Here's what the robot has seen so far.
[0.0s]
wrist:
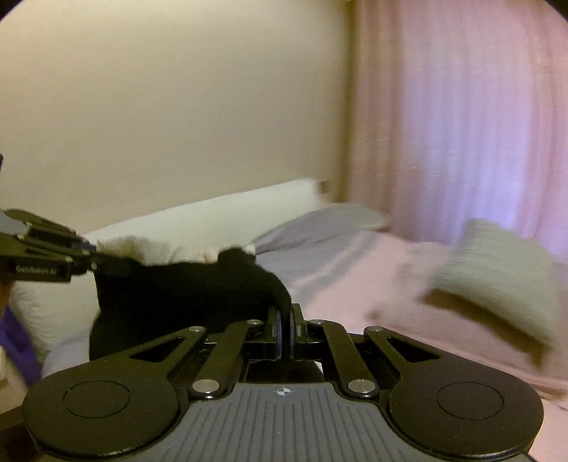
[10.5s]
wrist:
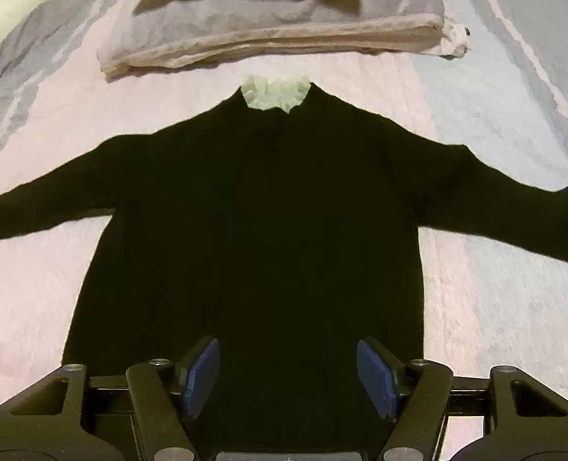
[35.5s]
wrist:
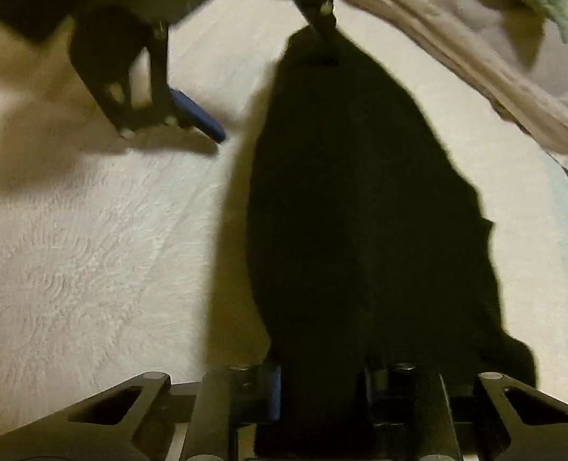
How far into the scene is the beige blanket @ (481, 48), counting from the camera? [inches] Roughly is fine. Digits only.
16
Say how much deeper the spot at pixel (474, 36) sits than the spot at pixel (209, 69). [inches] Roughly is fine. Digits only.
5
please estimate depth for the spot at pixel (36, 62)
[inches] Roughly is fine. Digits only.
9
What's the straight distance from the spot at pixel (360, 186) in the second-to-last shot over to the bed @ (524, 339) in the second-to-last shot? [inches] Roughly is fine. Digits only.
10
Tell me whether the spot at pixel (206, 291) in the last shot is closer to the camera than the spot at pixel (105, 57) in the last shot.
No.
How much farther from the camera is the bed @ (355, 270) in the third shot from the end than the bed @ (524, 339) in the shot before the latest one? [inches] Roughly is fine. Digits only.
21
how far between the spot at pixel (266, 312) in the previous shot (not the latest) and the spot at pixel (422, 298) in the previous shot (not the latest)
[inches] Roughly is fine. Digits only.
6
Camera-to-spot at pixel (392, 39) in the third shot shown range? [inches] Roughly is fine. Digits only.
17
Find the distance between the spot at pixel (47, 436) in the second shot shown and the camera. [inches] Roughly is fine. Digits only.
2
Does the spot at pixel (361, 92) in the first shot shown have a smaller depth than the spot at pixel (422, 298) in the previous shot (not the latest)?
No.
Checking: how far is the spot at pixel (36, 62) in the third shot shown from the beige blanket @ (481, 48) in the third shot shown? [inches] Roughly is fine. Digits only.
19
